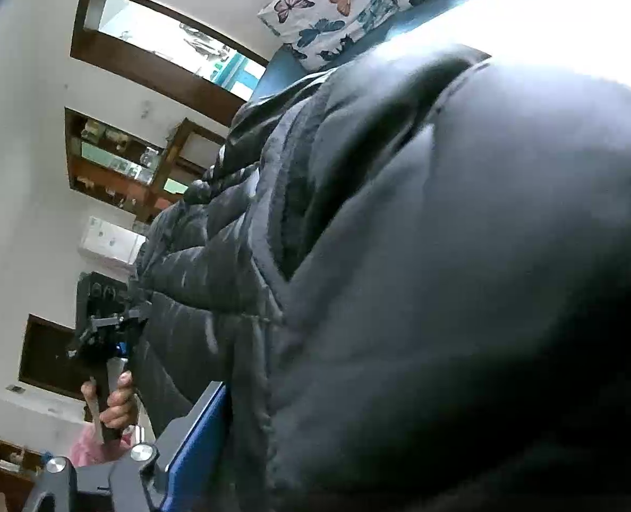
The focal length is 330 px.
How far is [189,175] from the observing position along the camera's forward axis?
3.286 meters

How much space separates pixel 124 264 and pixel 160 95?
2.466 metres

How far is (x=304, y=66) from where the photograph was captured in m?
1.501

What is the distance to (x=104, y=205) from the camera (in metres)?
3.890

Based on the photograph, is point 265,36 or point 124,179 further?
point 124,179

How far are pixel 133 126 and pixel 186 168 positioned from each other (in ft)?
2.520

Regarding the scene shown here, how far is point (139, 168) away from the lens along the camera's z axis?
11.074ft

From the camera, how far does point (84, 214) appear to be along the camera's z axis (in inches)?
146.97

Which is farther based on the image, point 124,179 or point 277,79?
point 124,179

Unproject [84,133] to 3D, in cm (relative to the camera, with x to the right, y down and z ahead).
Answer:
(-257.9, -145.3, 283.1)

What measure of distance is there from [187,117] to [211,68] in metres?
0.985

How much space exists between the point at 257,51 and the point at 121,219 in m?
3.244

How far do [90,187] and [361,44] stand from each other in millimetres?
3976

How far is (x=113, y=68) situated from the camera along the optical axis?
2.023 meters

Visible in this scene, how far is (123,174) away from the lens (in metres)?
3.440

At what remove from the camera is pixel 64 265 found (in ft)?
11.464

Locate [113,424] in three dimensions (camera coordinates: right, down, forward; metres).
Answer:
(-0.209, 0.162, 0.255)

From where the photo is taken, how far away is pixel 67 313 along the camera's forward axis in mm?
3414

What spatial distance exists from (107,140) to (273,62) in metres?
2.503

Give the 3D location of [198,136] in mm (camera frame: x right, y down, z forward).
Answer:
(-1113, -1155, 2864)
